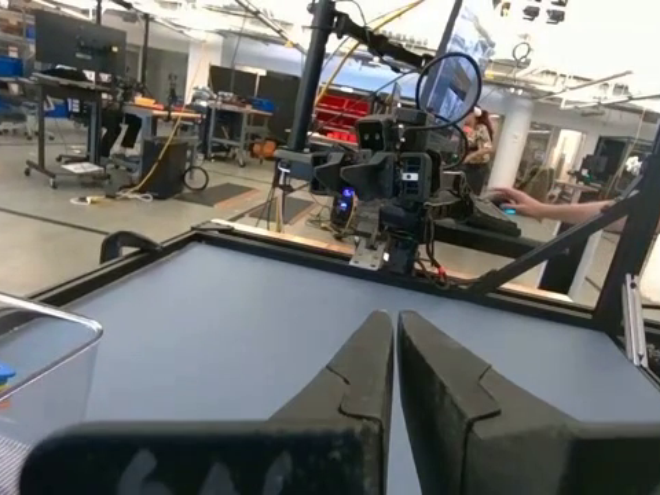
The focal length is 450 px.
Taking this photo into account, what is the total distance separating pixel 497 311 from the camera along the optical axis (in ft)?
2.35

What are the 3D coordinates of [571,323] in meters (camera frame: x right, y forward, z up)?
(0.402, 0.715, -0.127)

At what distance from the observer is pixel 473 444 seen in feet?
0.18

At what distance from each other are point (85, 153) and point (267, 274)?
4.42m

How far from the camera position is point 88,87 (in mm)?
3874

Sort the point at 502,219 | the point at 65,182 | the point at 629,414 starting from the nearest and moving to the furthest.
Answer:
1. the point at 629,414
2. the point at 502,219
3. the point at 65,182

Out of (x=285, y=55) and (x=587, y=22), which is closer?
(x=587, y=22)

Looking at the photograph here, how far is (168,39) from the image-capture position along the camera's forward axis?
196.31 inches

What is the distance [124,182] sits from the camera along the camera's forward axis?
164.05 inches

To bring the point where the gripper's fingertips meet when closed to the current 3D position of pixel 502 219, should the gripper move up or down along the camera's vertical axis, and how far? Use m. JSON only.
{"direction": "up", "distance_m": 0.090}

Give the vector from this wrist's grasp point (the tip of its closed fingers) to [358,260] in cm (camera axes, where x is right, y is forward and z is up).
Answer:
(3.4, 67.9, -0.3)

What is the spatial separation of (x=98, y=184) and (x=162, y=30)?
197.9 cm

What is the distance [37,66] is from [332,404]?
453.2cm

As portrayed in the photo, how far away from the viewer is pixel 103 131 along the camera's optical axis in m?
4.25

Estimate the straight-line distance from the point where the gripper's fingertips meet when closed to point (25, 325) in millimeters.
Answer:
316

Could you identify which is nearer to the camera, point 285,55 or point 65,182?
point 65,182

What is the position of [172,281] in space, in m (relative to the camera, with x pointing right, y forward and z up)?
(-0.212, 0.612, -0.046)

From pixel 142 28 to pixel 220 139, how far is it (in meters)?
1.41

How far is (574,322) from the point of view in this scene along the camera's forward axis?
2.347ft

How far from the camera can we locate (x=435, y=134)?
0.68 meters

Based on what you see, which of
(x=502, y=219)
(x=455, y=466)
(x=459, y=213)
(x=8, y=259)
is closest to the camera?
(x=455, y=466)

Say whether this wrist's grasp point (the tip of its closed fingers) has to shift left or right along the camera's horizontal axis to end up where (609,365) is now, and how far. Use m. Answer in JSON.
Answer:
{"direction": "right", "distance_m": 0.372}

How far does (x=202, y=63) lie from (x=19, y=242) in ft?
10.08

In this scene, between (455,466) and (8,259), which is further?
(8,259)

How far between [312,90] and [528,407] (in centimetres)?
122.4

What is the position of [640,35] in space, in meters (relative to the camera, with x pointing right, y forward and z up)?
(2.678, 3.679, 1.837)

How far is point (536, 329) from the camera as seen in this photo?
0.67m
